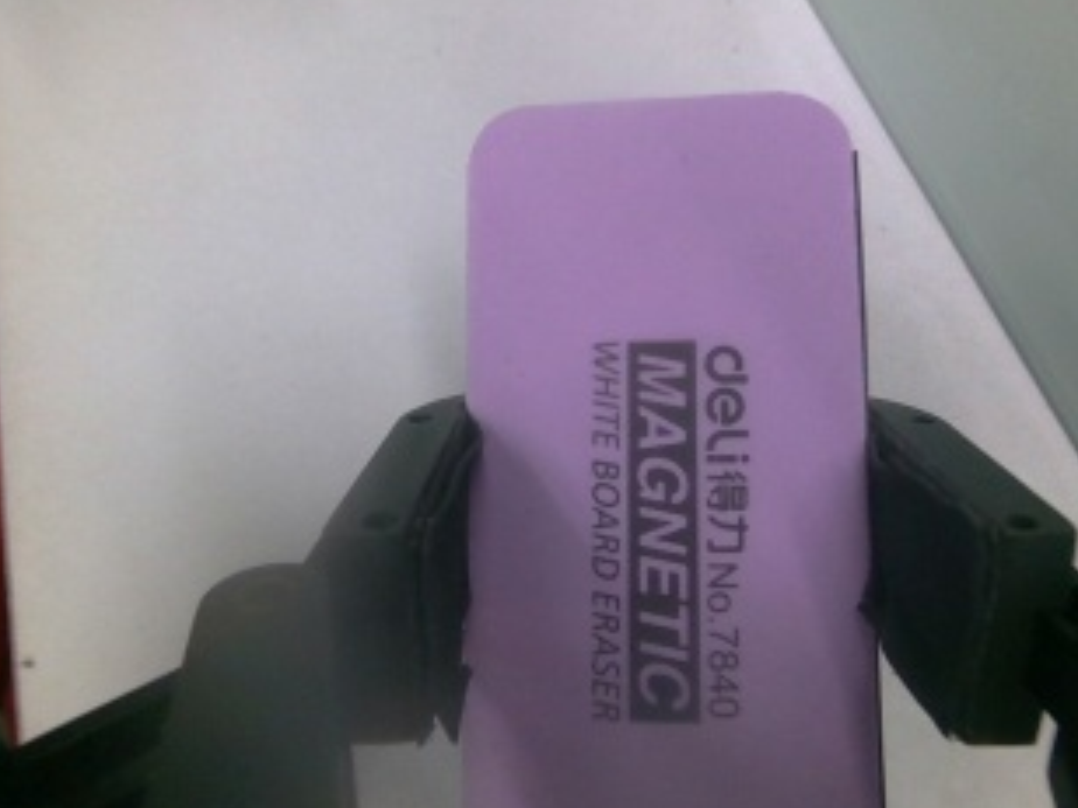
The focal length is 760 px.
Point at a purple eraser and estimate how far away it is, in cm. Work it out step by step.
Pixel: (673, 659)
Edges: (481, 459), (862, 459)
Size in the image = 862 - 481 = 381 px
Real size ≈ 4.2 cm
Depth = focal length · real size / size in the image = 760 · 4.2 / 381 = 8.4 cm
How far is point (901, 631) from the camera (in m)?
0.08
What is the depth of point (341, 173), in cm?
16.8
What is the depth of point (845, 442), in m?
0.08
